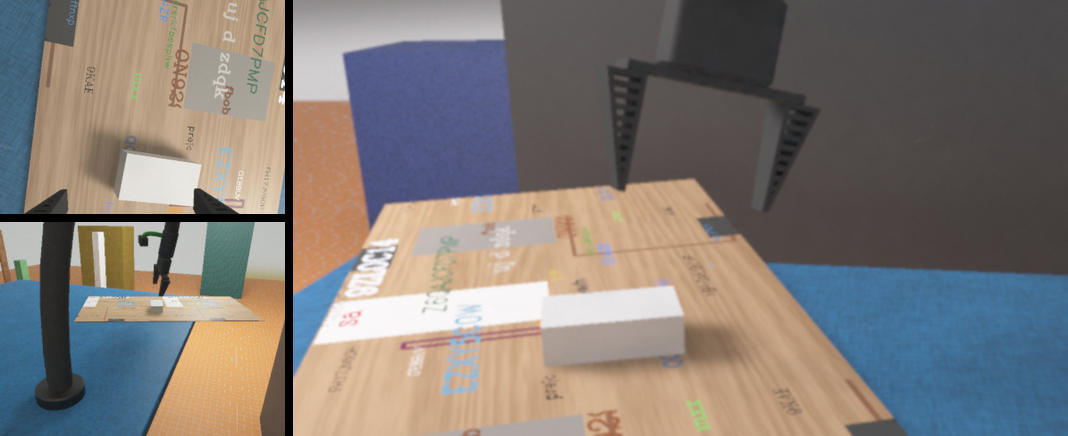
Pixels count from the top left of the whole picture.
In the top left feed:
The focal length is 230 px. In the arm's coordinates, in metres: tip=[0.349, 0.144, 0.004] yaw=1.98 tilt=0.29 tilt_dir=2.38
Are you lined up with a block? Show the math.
Block: pixel (156, 179)
Where the gripper would land: (108, 168)
Gap right in the image: about 0.044 m
Gap up in the image: about -0.008 m
Image right, in the arm's axes = (cos(yaw), sin(yaw)) = (cos(1.98), sin(1.98)) = (-0.398, 0.917)
Image up, in the arm's axes = (-sin(yaw), cos(yaw)) = (-0.917, -0.398)
Move = gap right * image right + gap up * image up = 0.044 * (-0.398, 0.917) + (-0.008) * (-0.917, -0.398) = (-0.010, 0.044) m
New position = tip + move = (0.349, 0.144) + (-0.010, 0.044) = (0.339, 0.188) m
Distance to move = sqrt((-0.010)^2 + 0.044^2) = 0.045 m
Lined up (within 0.02 m)? 0.045 >= 0.02, so no
